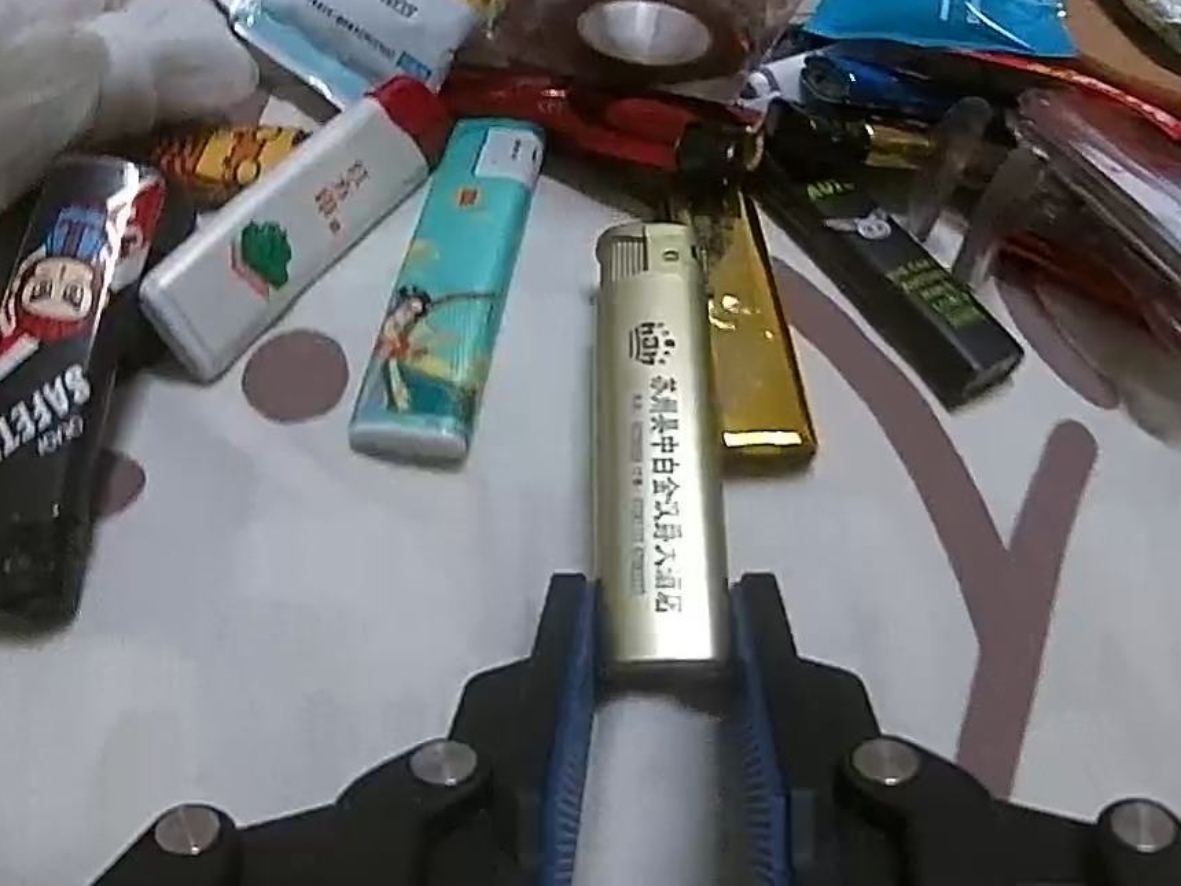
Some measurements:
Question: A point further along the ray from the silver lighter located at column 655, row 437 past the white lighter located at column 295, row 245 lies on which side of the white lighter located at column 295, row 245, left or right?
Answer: left

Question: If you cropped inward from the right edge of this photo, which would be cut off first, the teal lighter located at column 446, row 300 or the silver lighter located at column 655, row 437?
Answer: the silver lighter

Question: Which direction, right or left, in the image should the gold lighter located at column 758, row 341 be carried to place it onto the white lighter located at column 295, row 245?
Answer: left

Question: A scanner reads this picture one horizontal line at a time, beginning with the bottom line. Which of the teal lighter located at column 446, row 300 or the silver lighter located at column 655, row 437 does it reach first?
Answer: the silver lighter

